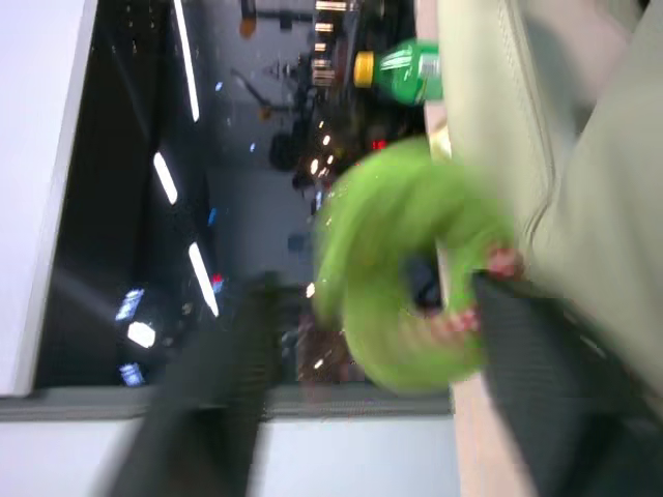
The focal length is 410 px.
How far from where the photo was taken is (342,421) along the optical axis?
2.283 feet

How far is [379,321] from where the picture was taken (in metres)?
0.11

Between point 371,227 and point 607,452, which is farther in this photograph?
point 371,227

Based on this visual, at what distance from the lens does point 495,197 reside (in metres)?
0.11

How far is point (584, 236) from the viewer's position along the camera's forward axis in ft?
0.29

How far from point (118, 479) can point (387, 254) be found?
0.07m

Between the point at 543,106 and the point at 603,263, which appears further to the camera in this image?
the point at 543,106

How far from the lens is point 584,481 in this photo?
6.4 cm

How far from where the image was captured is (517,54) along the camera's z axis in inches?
4.53

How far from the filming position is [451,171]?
0.11m

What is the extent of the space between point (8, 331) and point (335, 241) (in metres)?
1.06

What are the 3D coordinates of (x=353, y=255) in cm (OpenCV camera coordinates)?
(0.5, 0.1, 10.2)

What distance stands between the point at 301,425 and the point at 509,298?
68.2 centimetres

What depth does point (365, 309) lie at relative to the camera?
4.22 inches

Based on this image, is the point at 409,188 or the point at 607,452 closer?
the point at 607,452

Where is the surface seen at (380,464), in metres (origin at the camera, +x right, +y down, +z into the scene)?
(0.081, 0.358, 0.673)

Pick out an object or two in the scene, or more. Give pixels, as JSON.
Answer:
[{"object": "fuzzy ring", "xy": [405, 279]}]
